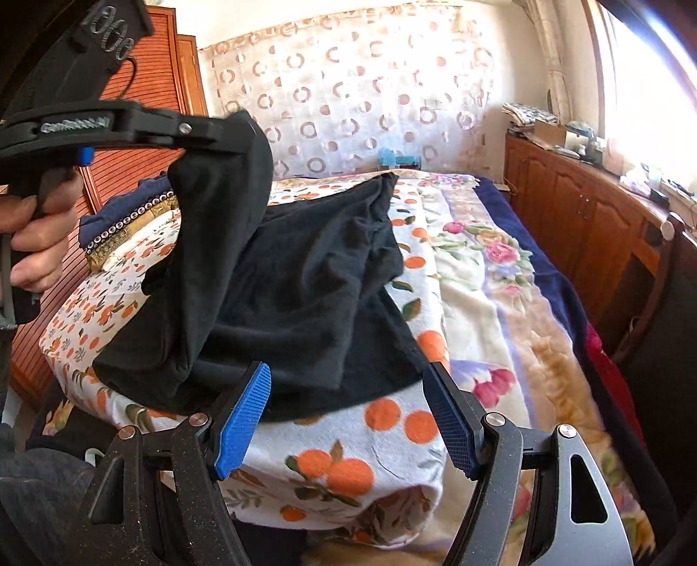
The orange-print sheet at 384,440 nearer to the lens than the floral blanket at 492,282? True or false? true
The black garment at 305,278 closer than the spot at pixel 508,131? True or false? true
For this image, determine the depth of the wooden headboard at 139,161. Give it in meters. about 0.842 meters
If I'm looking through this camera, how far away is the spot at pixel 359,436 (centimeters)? about 15.4 centimeters
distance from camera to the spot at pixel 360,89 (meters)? about 1.617 meters
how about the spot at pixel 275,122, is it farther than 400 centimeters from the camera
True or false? false
